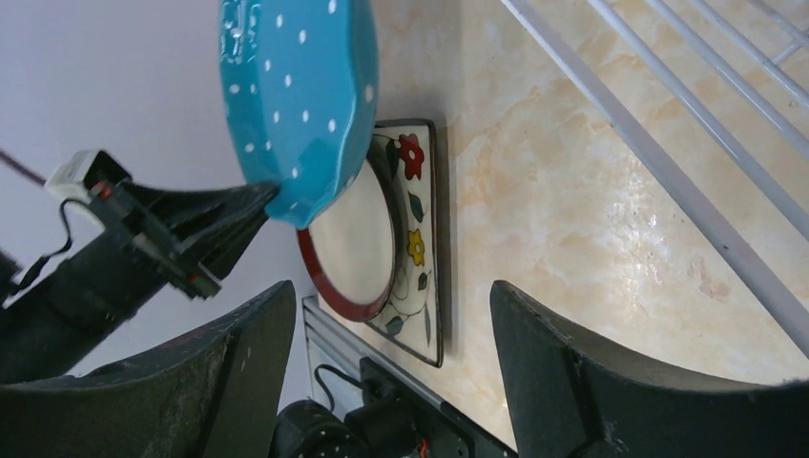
Considering only the image's vertical axis, the way the blue white-dotted plate @ (x=299, y=67) lies from the red-rimmed round plate @ (x=349, y=242) is up.
Pushing the red-rimmed round plate @ (x=349, y=242) to the blue white-dotted plate @ (x=299, y=67) moves it, in depth from the camera, closer
Relative to the blue white-dotted plate @ (x=299, y=67), the gripper is on the right.
For the red-rimmed round plate @ (x=349, y=242) to line up with the gripper, a person would need to move it in this view to the right.
